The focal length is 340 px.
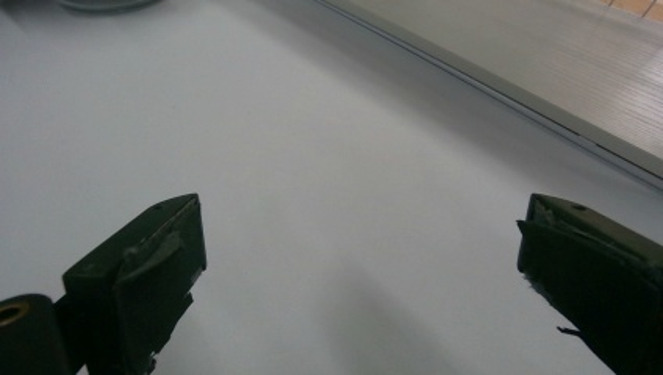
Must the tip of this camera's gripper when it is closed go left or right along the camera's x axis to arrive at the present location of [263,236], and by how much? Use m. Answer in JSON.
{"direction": "left", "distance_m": 0.042}

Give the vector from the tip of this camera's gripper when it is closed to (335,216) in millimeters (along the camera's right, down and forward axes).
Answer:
(-7, 8, 62)

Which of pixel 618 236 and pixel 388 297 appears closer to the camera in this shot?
pixel 618 236

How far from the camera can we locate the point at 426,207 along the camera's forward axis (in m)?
0.179

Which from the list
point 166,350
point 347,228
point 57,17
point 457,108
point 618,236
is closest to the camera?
point 618,236

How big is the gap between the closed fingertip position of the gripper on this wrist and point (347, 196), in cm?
7.0

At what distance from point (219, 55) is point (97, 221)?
0.149m

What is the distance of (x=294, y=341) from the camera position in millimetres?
139

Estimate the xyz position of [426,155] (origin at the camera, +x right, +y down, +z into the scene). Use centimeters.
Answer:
(5.6, -1.9, 20.1)

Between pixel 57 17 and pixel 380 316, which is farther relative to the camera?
pixel 57 17

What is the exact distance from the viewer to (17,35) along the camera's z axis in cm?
26.6

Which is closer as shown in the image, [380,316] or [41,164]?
[380,316]

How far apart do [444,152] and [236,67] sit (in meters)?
0.158

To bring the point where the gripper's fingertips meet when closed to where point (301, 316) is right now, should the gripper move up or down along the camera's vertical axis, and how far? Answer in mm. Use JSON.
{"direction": "down", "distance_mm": 49}

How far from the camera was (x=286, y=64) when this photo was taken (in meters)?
0.251

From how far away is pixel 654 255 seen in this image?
0.063 m

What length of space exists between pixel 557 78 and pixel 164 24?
0.985 ft

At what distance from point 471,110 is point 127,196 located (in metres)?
0.213

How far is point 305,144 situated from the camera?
0.204 metres

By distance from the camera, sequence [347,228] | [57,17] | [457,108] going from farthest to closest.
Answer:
[57,17]
[457,108]
[347,228]

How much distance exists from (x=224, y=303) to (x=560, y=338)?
14.3 cm

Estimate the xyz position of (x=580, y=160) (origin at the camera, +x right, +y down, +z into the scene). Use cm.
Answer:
(14.8, -1.6, 19.9)

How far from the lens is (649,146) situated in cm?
18.5

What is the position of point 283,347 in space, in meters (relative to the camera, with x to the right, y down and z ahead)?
(-0.019, 0.065, 0.138)

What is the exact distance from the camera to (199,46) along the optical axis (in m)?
0.264

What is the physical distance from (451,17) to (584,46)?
96 millimetres

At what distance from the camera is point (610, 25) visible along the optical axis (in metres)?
0.261
